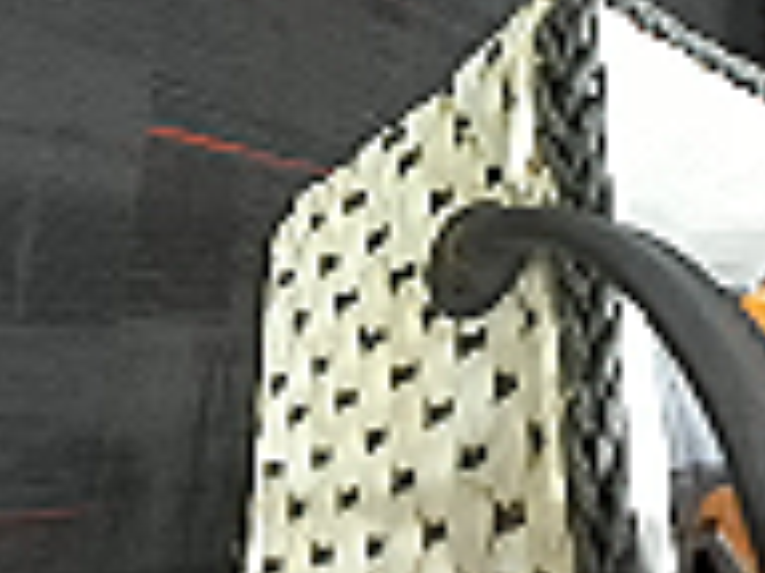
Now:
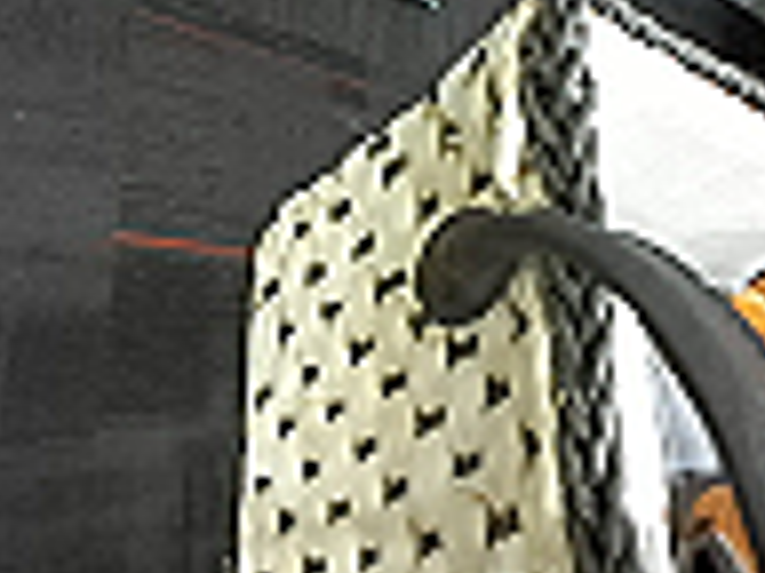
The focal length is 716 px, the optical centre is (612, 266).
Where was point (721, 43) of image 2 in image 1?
[764, 2]
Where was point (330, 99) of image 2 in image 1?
[369, 12]
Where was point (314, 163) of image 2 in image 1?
[349, 76]
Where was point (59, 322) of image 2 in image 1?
[87, 207]
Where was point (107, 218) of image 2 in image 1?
[139, 107]
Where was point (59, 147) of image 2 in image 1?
[95, 29]
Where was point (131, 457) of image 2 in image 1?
[151, 350]
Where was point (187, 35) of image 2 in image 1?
out of view
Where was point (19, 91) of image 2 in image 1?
out of view
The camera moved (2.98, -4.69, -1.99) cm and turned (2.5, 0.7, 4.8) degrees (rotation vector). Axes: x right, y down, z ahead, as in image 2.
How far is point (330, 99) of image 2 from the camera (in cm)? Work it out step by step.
Same point in image 1: (369, 12)
Lens distortion: small
With the camera's turn undone = (369, 12) rotated by (-2.5, -0.7, -4.8) degrees = (344, 67)
Disparity in y = 67 - 99 = -32 px
Pixels from centre = 67 - 266 = -199 px
Depth = (focal length * move down - pixels from centre * move ahead) / disparity = (716 * (-4.69) - (-199) * (-1.99)) / (-32) = (-3358.04 - 396.01) / (-32) = -3754.05 / (-32) = 117.3 cm
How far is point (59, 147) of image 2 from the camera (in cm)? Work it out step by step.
Same point in image 1: (95, 29)
Lens distortion: small
With the camera's turn undone = (95, 29) rotated by (-2.5, -0.7, -4.8) degrees = (71, 105)
Disparity in y = 105 - 147 = -42 px
Pixels from centre = 105 - 266 = -161 px
Depth = (focal length * move down - pixels from centre * move ahead) / disparity = (716 * (-4.69) - (-161) * (-1.99)) / (-42) = (-3358.04 - 320.39) / (-42) = -3678.43 / (-42) = 87.6 cm
